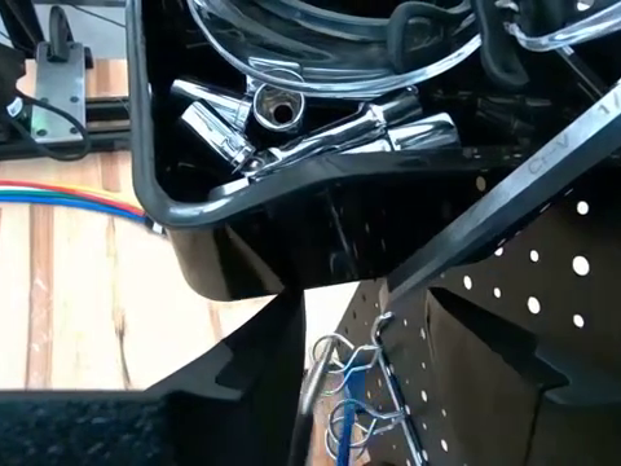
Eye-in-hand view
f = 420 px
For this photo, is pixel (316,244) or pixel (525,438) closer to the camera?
Pixel (525,438).
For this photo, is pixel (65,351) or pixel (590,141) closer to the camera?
Pixel (590,141).
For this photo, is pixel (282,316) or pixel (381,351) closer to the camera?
Pixel (282,316).
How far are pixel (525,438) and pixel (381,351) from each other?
About 206 millimeters.
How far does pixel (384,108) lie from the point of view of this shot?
About 105 millimeters.
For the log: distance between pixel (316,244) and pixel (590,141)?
About 54 millimeters.
